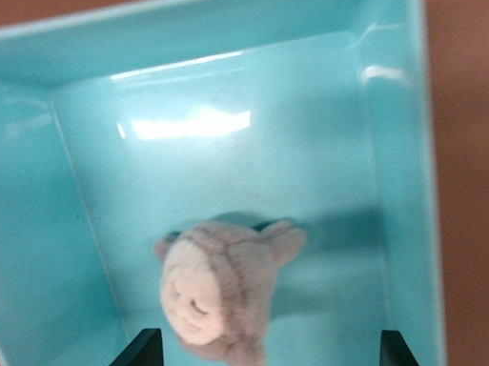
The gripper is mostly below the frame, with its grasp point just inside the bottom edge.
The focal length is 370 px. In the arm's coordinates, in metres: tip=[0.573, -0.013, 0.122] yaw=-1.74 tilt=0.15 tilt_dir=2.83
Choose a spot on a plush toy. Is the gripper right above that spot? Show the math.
Plush toy: at (220, 267)
Where the gripper would land: (283, 266)
Gap right in the image ~ -0.035 m
Gap up in the image ~ 0.015 m
Image right, in the arm's axes = (cos(yaw), sin(yaw)) = (cos(-1.74), sin(-1.74)) = (-0.168, -0.986)
Image up, in the arm's axes = (-sin(yaw), cos(yaw)) = (0.986, -0.168)
Move = gap right * image right + gap up * image up = -0.035 * (-0.168, -0.986) + 0.015 * (0.986, -0.168) = (0.021, 0.032) m
New position = tip + move = (0.573, -0.013) + (0.021, 0.032) = (0.594, 0.019) m
Length of the move = sqrt(0.021**2 + 0.032**2) = 0.038 m
Lined up (within 0.02 m)? 0.038 >= 0.02, so no
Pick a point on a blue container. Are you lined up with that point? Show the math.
Blue container: at (252, 100)
Where the gripper would land: (283, 266)
Gap right in the image ~ -0.021 m
Gap up in the image ~ 0.115 m
Image right, in the arm's axes = (cos(yaw), sin(yaw)) = (cos(-1.74), sin(-1.74)) = (-0.168, -0.986)
Image up, in the arm's axes = (-sin(yaw), cos(yaw)) = (0.986, -0.168)
Move = gap right * image right + gap up * image up = -0.021 * (-0.168, -0.986) + 0.115 * (0.986, -0.168) = (0.117, 0.001) m
New position = tip + move = (0.573, -0.013) + (0.117, 0.001) = (0.690, -0.012) m
Length of the move = sqrt(0.117**2 + 0.001**2) = 0.117 m
Lined up (within 0.02 m)? 0.117 >= 0.02, so no
